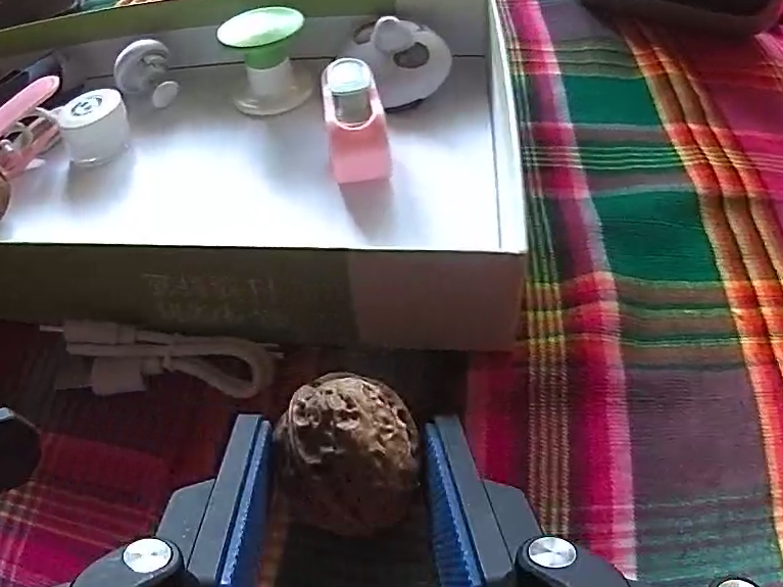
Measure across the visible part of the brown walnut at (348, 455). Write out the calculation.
True span ~ 3.1 cm
Endpoints: (348, 373), (348, 537)
Span in pixels = 537 - 373 = 164 px
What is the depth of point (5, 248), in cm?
14.7
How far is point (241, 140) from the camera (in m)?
0.222
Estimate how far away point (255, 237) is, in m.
0.187
